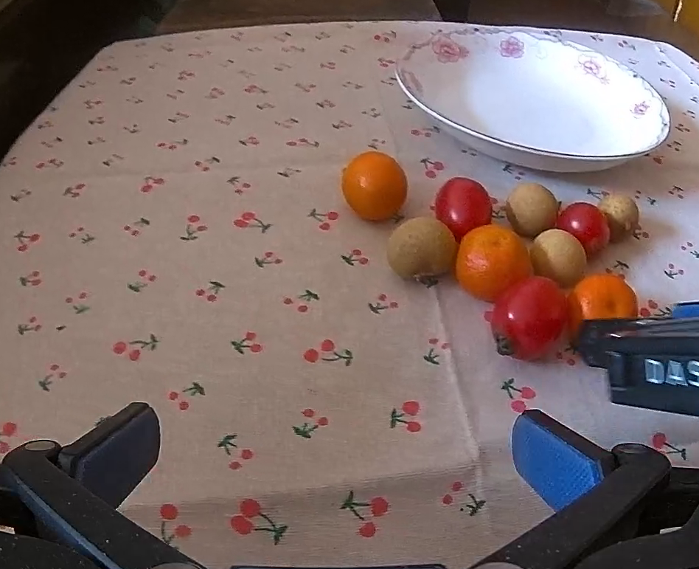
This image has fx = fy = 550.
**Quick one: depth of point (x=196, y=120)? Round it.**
Roughly 14 inches from the viewpoint.

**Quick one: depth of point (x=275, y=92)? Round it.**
Roughly 15 inches from the viewpoint.

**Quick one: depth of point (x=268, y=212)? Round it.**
Roughly 11 inches from the viewpoint.

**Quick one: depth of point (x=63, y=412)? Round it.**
Roughly 8 inches from the viewpoint.

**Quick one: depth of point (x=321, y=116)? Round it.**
Roughly 14 inches from the viewpoint.

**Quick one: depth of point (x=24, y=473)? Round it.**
Roughly 3 inches from the viewpoint.

